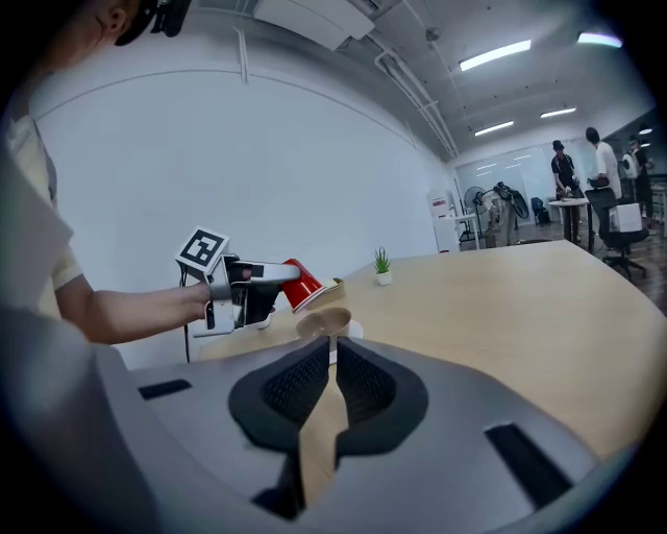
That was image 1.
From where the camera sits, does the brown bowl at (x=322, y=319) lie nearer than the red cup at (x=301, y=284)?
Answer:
no
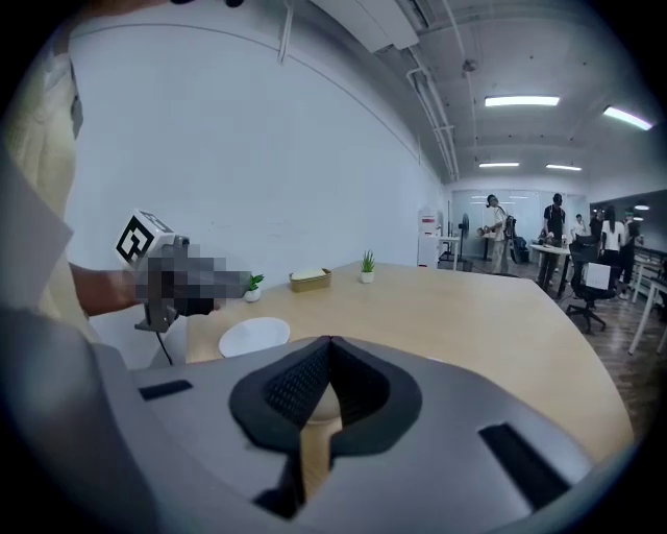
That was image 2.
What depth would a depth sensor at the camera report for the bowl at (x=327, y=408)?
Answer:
6.2 inches
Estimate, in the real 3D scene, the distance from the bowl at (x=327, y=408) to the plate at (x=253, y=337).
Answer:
9.0 inches
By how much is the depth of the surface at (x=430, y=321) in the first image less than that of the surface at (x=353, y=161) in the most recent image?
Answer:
30.9 inches
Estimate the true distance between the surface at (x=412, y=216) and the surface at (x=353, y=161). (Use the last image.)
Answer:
56.3 inches
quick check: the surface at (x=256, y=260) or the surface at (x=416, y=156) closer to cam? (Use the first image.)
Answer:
the surface at (x=256, y=260)
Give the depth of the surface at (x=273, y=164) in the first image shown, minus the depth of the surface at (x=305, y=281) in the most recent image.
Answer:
3.7 inches
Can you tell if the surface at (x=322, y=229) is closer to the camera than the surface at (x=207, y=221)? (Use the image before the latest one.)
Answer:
no
